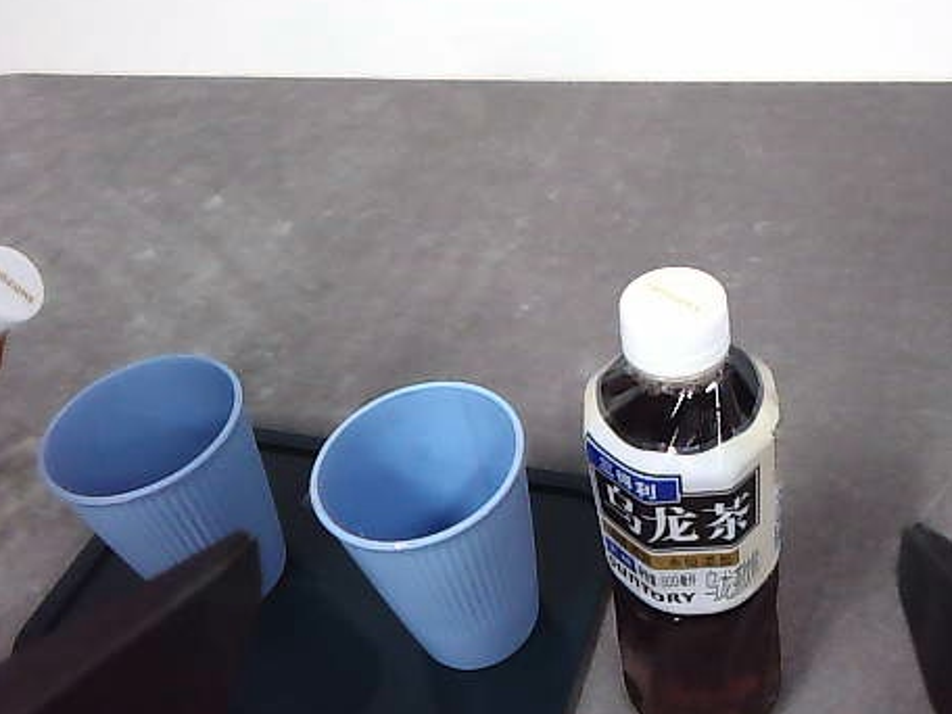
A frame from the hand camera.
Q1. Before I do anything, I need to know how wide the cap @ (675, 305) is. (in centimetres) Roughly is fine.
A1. Best guess: 3 centimetres.

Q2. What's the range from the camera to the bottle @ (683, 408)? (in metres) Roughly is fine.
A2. Roughly 0.27 metres.

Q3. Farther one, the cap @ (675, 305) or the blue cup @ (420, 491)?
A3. It would be the blue cup.

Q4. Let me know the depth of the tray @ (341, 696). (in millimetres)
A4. Around 407 millimetres.

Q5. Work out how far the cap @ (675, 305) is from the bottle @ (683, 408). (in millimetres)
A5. Around 30 millimetres, point to point.

